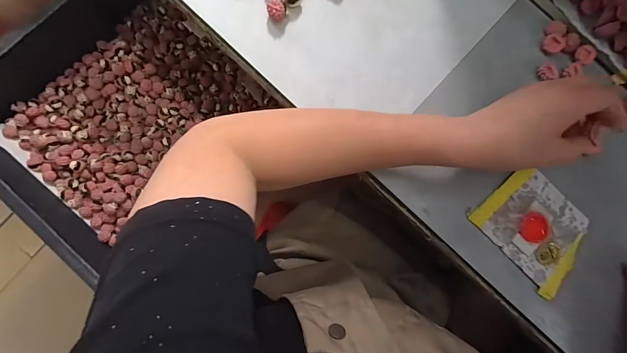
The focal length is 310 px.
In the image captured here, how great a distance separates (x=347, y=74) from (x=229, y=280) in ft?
0.80

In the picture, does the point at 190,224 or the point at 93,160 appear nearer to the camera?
the point at 190,224

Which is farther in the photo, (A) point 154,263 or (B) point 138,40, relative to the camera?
(B) point 138,40

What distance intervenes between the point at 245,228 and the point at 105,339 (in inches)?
3.55

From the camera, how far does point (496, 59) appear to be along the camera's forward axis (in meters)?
0.35

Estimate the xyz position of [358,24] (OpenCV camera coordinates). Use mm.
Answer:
(48, -163, 335)

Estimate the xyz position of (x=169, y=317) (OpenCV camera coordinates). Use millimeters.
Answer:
(-62, 61, 136)

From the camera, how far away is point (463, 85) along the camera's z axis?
33.5 centimetres

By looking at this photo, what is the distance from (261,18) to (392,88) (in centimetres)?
15.7

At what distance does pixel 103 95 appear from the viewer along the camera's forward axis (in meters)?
0.58

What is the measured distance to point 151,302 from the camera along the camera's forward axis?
0.455 ft

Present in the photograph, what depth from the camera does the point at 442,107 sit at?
12.97 inches

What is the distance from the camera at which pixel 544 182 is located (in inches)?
12.79

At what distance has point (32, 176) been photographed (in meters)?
0.54

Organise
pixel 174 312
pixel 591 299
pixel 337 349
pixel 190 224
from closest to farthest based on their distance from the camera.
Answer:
pixel 174 312
pixel 190 224
pixel 337 349
pixel 591 299

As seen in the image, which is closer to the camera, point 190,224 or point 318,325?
point 190,224

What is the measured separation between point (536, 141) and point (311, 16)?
24.2 centimetres

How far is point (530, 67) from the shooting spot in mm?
341

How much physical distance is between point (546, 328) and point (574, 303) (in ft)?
0.12

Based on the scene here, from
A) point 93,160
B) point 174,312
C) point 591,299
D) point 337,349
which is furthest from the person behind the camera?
point 93,160

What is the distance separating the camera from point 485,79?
0.34 meters

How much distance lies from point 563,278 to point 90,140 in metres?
0.72

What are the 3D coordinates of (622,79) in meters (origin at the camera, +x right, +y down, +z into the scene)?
(0.330, -0.104, 0.334)
